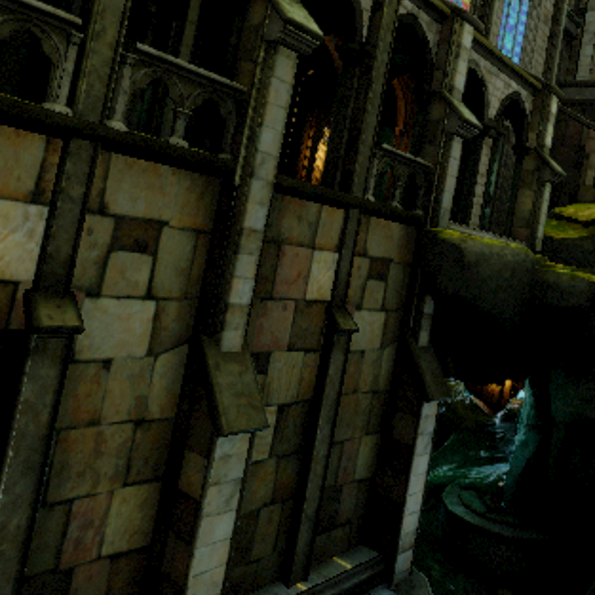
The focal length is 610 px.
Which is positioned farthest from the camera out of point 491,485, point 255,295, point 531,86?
point 491,485

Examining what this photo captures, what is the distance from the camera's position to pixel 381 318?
48.4ft

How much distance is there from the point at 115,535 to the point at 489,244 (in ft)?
31.6

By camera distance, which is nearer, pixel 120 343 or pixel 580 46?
pixel 120 343

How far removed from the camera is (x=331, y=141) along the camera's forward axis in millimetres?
13117

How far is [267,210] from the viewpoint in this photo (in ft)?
36.1

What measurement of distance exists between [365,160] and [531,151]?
875 cm

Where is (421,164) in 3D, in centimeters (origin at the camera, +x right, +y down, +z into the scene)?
(305, -332, 1452)

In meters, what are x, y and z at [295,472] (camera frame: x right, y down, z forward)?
(0.06, 3.60, 13.66)

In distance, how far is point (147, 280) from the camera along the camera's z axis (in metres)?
10.3

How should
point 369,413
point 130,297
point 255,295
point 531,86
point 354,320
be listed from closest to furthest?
1. point 130,297
2. point 255,295
3. point 354,320
4. point 369,413
5. point 531,86

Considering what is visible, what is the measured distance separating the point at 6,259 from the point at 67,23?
10.7ft

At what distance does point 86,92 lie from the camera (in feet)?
29.4

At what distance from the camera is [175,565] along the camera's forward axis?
1106 centimetres

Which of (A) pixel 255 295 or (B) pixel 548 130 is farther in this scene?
(B) pixel 548 130

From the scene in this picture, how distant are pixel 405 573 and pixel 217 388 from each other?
8.24m

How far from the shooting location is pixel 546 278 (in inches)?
608

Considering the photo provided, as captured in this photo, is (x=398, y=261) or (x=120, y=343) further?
(x=398, y=261)

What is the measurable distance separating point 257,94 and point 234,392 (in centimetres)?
509

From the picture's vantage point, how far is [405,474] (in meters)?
15.0

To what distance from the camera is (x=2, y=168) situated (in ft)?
28.0

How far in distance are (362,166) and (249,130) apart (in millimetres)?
3427

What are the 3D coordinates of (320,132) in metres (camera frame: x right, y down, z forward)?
(1.36, -9.78, 35.05)
